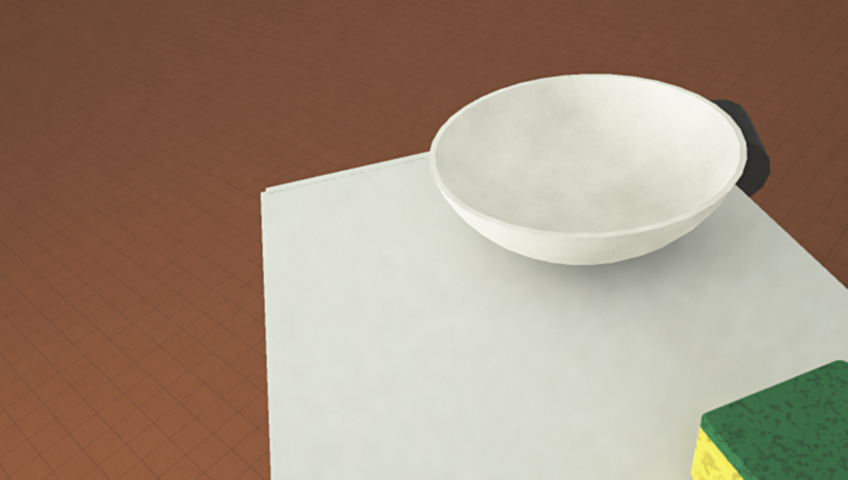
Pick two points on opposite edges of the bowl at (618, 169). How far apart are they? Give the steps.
True size ≈ 14.6 cm
Opposite edges: (430, 169), (742, 169)
Size in pixels = 742 - 430 = 312 px
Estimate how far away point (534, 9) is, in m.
2.28
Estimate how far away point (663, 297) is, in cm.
32.3
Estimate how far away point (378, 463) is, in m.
0.27
